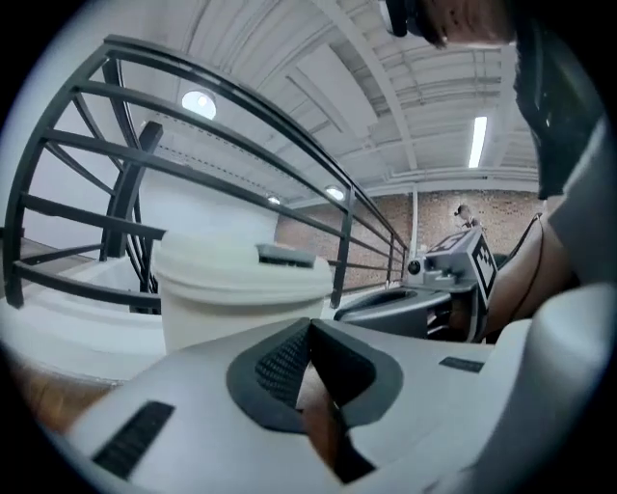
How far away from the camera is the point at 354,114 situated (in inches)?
80.61

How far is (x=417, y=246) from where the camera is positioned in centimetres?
339.6

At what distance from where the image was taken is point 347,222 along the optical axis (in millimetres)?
1070

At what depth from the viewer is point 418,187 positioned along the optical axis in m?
3.43

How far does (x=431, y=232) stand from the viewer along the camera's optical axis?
3189 millimetres

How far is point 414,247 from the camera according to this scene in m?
3.41

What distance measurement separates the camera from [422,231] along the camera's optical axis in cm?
334.8

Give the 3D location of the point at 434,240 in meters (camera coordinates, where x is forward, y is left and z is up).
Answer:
(3.120, -3.249, 0.127)

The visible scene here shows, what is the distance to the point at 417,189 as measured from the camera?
3.44 m

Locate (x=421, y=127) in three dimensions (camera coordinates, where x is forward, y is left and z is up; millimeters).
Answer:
(2112, -2378, 2503)

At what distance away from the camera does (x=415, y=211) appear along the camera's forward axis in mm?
3445
